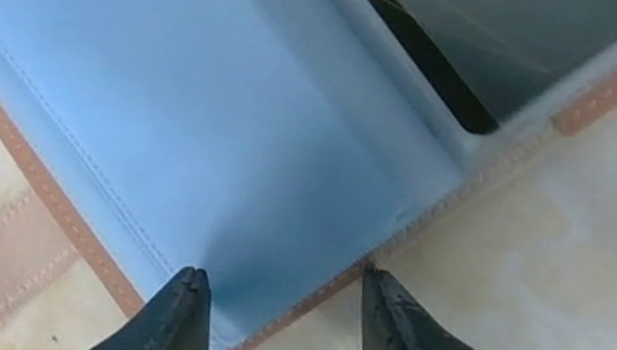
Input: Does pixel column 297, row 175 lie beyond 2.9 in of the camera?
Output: Yes
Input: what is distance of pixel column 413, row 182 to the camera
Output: 13.5 cm
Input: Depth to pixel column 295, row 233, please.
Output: 14.4 cm
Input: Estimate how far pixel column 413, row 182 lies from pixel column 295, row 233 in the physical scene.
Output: 2.5 cm
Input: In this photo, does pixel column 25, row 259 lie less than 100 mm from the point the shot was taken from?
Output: No
